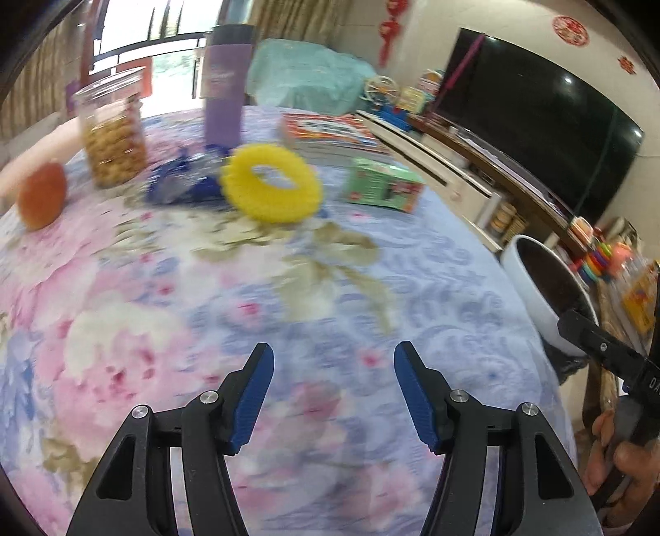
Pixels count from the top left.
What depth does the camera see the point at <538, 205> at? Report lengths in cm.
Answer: 76.1 cm
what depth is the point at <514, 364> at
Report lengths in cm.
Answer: 16.9 cm
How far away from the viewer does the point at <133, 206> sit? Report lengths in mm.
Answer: 196 mm
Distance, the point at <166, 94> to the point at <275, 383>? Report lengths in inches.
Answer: 140.9 in
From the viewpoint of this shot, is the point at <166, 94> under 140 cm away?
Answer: no
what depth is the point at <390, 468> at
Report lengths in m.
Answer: 0.111 m
